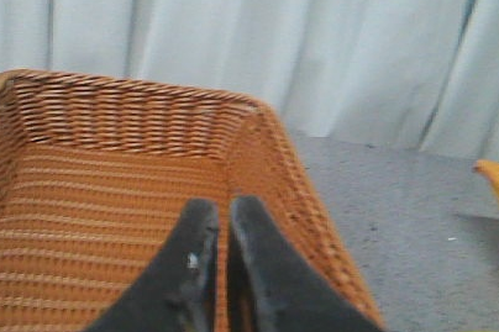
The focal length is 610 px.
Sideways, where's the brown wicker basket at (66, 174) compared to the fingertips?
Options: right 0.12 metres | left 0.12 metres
left 0.12 metres
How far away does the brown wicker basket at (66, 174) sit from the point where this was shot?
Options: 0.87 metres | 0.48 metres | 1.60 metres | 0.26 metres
0.48 metres
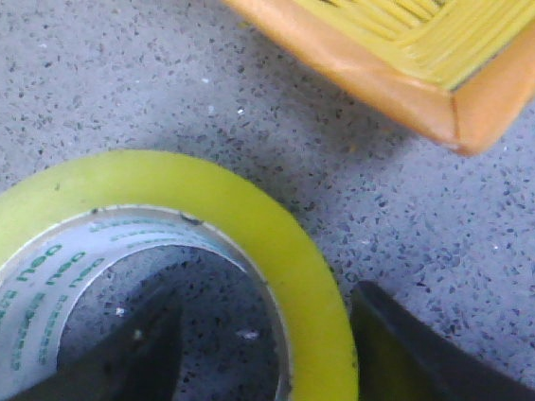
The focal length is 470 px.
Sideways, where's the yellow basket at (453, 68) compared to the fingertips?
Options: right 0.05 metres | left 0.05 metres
right 0.05 metres
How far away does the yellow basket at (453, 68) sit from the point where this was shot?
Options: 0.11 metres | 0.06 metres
0.11 metres
